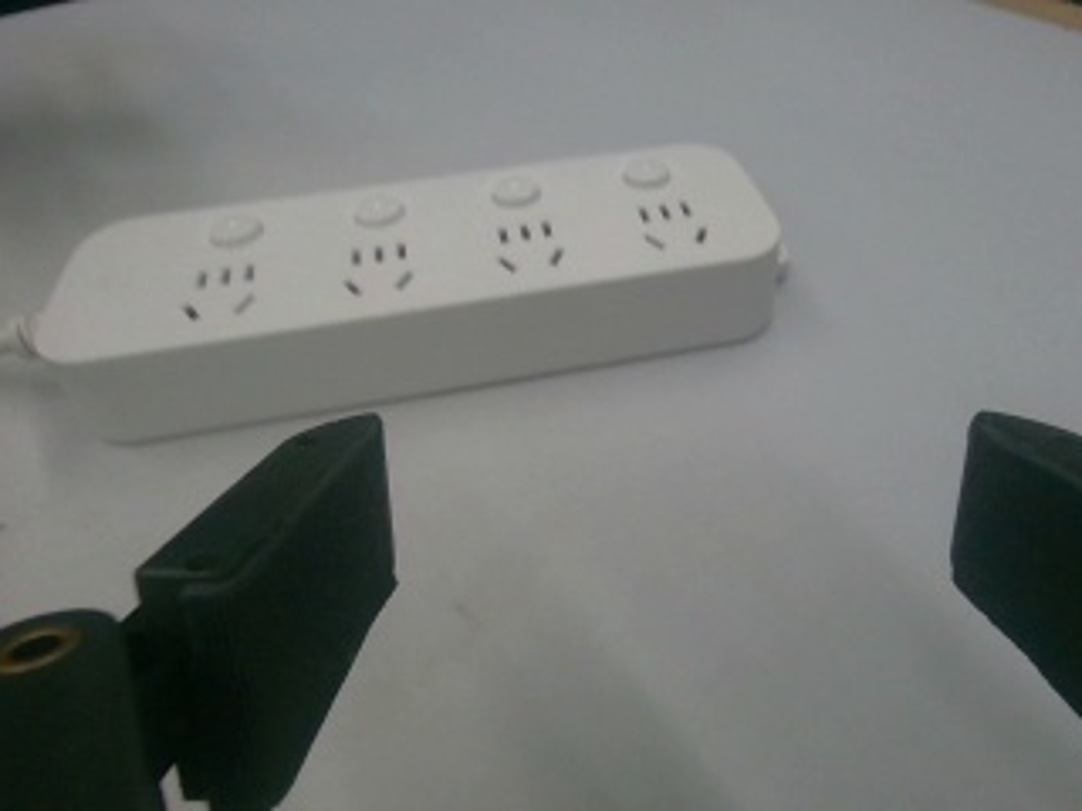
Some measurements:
Question: What's the range from the camera to the power strip at (275, 309) (inches)?
Answer: 7.6

Question: How long is the power strip at (275, 309), as best you can tell (inches)?
Answer: 7.9

